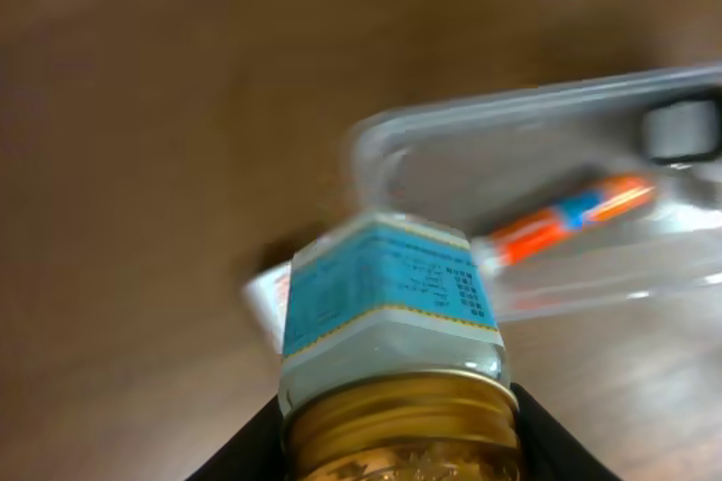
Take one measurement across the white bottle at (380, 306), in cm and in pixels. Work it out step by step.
True span ≈ 3.8 cm
Endpoints: (287, 318), (485, 293)
Span in pixels = √((485 − 287)² + (318 − 293)²) = 200 px
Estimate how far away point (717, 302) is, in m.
0.39
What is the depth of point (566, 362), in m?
0.39
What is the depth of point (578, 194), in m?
0.37
